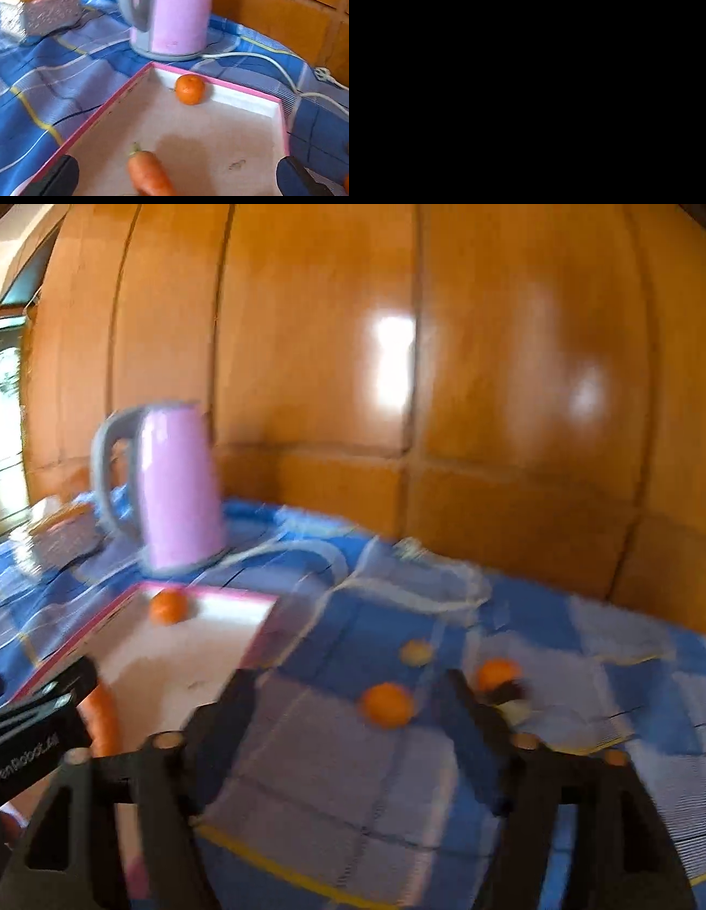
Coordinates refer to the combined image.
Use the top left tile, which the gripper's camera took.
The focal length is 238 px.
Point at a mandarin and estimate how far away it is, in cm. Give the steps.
Pixel: (190, 89)
Endpoints: (174, 89), (205, 89)
Apparent size = 205 - 174 = 31 px
Physical size ≈ 3.8 cm
Depth = focal length · physical size / apparent size = 238 · 3.8 / 31 = 29.2 cm
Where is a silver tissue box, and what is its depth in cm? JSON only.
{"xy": [40, 13], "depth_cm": 39.9}
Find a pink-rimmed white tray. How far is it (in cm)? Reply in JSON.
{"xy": [282, 127], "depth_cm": 24.8}
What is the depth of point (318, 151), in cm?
26.9
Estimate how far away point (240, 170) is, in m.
0.22
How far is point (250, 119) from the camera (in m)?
0.30
